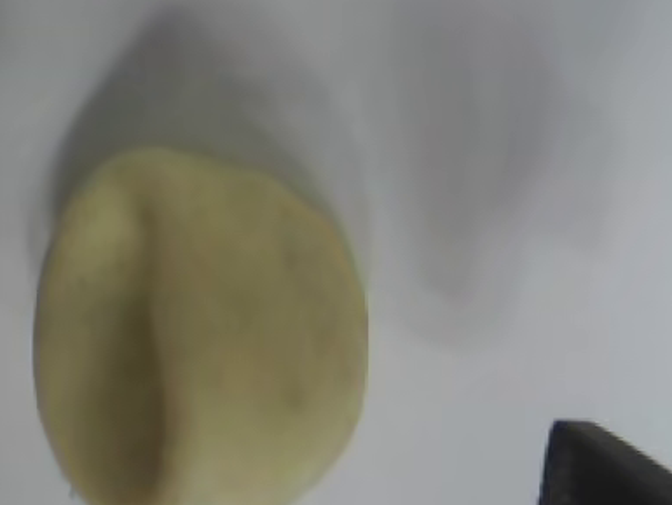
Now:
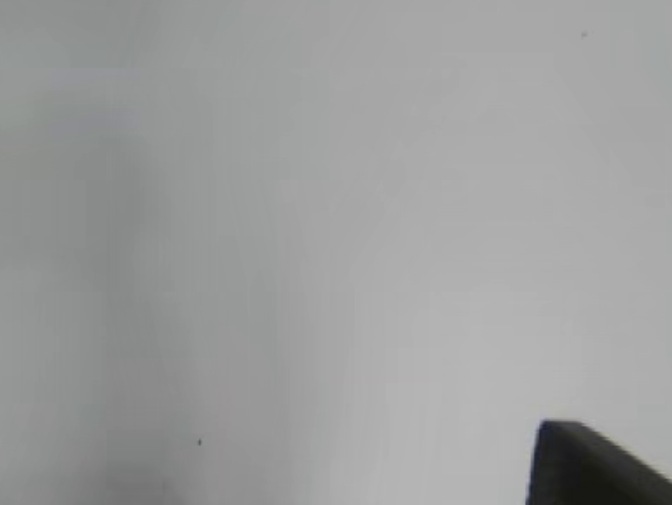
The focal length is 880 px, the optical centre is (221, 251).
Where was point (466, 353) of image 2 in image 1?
out of view
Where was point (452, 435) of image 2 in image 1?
out of view
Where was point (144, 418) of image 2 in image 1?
out of view
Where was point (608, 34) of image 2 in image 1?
out of view
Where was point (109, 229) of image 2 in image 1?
out of view
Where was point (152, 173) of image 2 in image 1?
out of view
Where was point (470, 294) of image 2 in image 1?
out of view
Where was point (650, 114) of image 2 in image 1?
out of view
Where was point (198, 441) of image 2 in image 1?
out of view
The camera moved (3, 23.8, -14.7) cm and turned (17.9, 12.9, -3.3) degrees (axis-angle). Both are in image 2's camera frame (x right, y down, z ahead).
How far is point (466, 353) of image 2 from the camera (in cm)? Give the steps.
In image 1: out of view, so can't triangulate
Depth ≈ 34.3 cm
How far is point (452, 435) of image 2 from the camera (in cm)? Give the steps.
In image 1: out of view, so can't triangulate
Depth ≈ 34.5 cm
